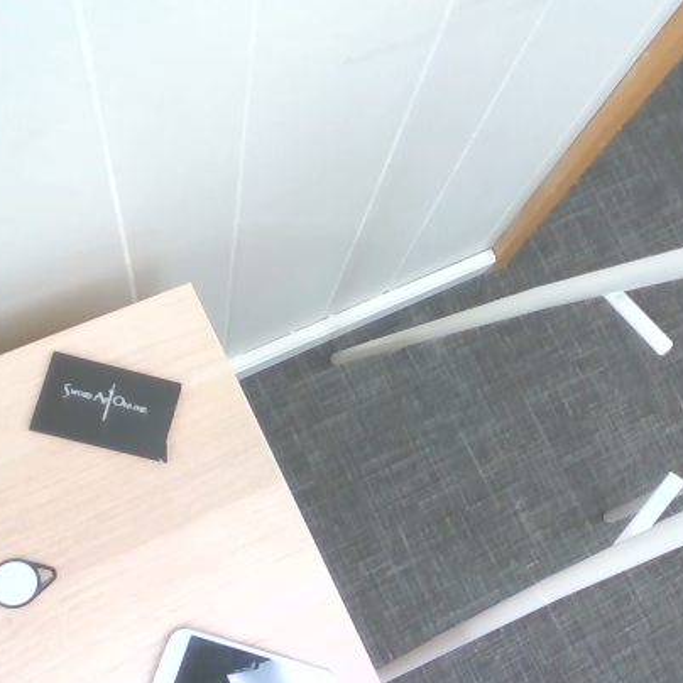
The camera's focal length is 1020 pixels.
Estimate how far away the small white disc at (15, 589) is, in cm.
71.9
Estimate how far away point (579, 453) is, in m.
1.552
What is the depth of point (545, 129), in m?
1.085
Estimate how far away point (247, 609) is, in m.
0.762
